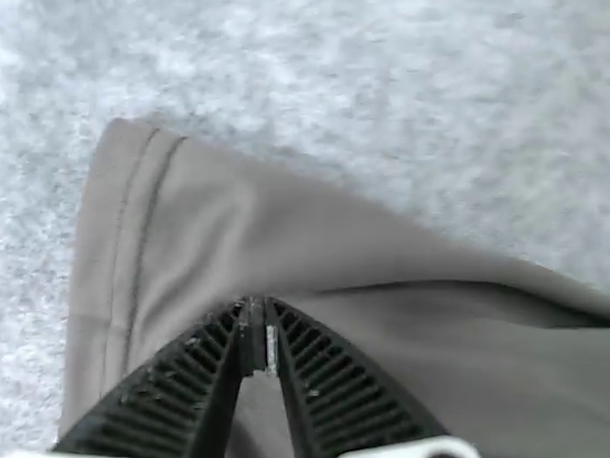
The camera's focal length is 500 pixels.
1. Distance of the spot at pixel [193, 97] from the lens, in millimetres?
132 millimetres
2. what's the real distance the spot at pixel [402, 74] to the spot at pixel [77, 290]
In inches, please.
4.4 inches
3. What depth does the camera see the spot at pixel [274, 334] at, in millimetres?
129 millimetres
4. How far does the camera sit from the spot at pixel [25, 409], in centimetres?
15.7 centimetres
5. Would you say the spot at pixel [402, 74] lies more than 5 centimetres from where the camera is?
yes
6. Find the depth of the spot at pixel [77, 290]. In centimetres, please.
14.8 centimetres
